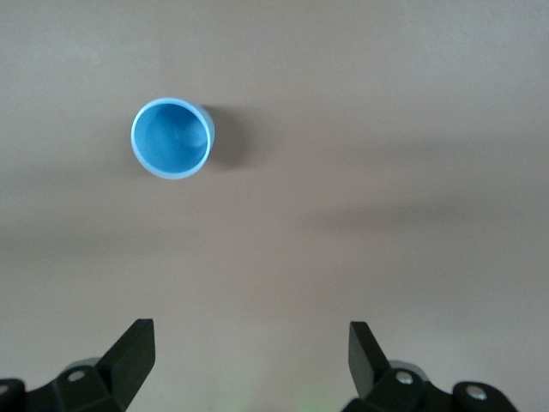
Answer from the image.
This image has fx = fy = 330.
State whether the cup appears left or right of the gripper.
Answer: left
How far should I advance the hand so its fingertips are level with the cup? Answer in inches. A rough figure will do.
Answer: 11 in
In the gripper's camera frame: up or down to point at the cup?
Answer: up
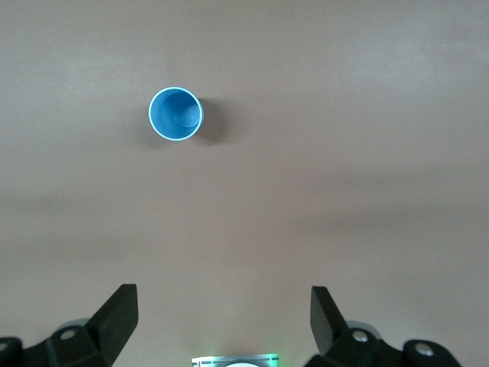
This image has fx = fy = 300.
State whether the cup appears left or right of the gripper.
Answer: left
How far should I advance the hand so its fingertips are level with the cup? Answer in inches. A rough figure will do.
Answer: 15 in
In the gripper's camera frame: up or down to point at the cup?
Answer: up
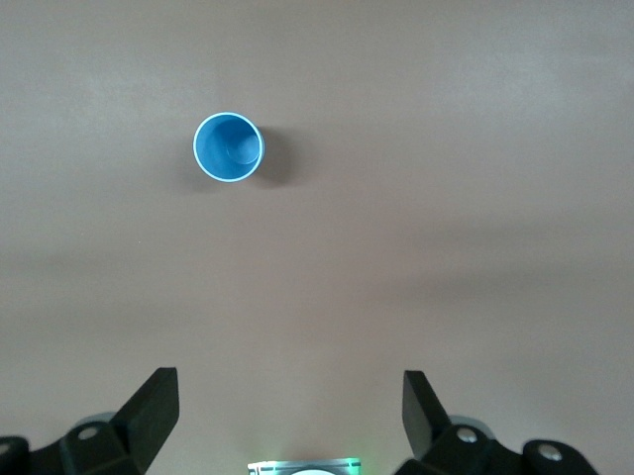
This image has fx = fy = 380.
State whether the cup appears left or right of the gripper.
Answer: left
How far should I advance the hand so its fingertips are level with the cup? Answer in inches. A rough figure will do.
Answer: 15 in
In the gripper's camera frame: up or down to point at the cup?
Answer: up
